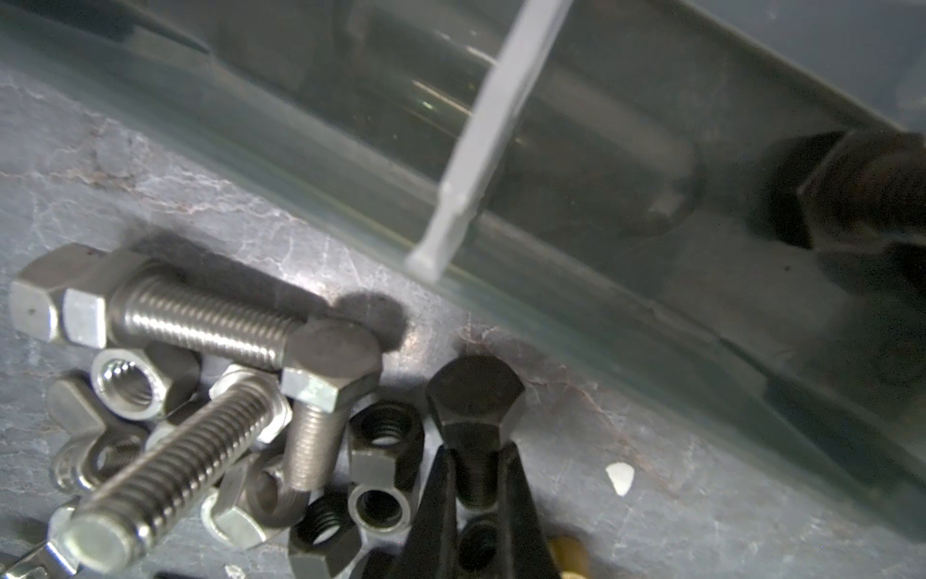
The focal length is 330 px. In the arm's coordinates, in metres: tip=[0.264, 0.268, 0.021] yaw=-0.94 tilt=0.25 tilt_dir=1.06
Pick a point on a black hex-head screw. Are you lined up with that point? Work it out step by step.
Black hex-head screw: pixel (473, 401)
Spot straight below the gripper: (471, 466)
Gap right in the image ≈ 0.001 m
Gap up in the image ≈ 0.020 m
Image right, in the arm's axes = (cos(yaw), sin(yaw)) = (cos(-0.94), sin(-0.94)) = (0.590, -0.808)
Image up, in the arm's axes = (-sin(yaw), cos(yaw)) = (0.808, 0.590)
Move = gap right · image right + gap up · image up = 0.001 · (0.590, -0.808) + 0.020 · (0.808, 0.590) = (0.017, 0.011) m
Goal = tip + move = (0.264, 0.268) + (0.017, 0.011) = (0.281, 0.279) m
Distance to move = √(0.017² + 0.011²) = 0.02025 m
Lined up (within 0.02 m)? 0.02025 ≥ 0.02, so no
